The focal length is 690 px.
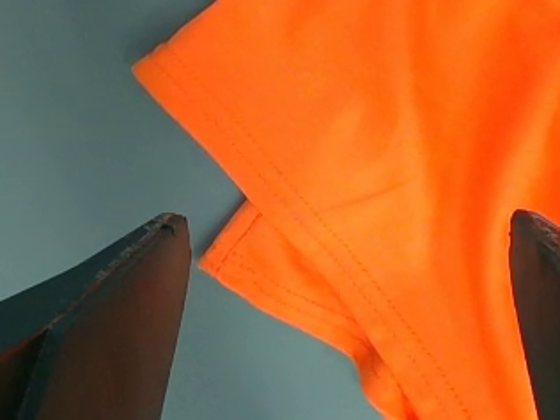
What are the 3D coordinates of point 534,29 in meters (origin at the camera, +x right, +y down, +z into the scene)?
(0.086, -0.061, 0.223)

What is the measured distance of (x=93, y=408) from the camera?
102mm

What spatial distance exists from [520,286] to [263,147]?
0.137m

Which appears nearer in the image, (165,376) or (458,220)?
(165,376)

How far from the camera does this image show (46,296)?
0.102 m

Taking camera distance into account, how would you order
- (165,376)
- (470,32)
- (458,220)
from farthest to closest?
(458,220) → (470,32) → (165,376)

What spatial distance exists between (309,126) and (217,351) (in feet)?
0.371

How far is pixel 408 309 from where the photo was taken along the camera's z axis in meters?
0.276

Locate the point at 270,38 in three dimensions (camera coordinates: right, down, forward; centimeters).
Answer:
(-0.3, -6.0, 24.0)

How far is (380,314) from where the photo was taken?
0.916 feet

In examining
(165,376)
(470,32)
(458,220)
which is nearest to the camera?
(165,376)

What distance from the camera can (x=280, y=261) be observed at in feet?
0.913

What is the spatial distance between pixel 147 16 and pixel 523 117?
0.447ft

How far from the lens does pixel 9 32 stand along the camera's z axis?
246 millimetres

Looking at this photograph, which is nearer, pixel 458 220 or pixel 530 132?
pixel 530 132

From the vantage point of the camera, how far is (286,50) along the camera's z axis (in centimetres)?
24.1

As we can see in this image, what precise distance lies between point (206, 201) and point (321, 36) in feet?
0.265

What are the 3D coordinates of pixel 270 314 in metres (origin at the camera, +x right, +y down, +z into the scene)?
(-0.004, 0.044, 0.300)

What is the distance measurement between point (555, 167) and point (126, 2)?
164 millimetres

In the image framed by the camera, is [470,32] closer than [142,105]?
Yes

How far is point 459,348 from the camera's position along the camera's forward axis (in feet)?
0.887

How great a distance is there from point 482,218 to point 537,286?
12.6 cm

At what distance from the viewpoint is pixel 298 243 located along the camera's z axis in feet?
0.897
